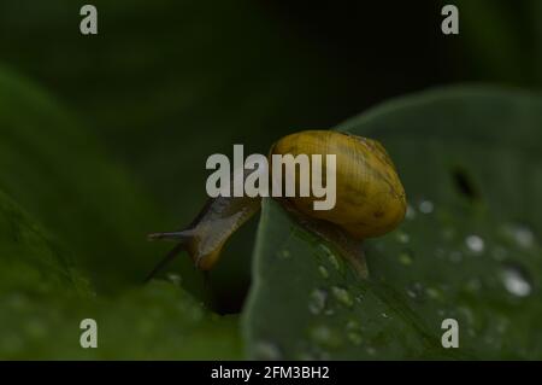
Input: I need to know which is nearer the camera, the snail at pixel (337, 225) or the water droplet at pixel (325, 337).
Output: Closer: the water droplet
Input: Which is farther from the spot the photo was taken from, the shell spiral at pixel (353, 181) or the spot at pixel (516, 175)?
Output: The spot at pixel (516, 175).
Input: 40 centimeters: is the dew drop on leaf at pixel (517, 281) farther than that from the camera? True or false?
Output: False.
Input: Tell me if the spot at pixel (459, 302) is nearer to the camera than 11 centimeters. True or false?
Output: False.
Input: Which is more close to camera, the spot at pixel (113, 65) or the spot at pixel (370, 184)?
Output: The spot at pixel (370, 184).
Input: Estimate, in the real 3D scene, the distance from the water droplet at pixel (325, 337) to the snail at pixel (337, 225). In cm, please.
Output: Around 3.4 centimeters, point to point.
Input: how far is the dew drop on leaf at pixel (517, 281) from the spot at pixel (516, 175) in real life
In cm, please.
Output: Somewhere around 2.6 centimeters.
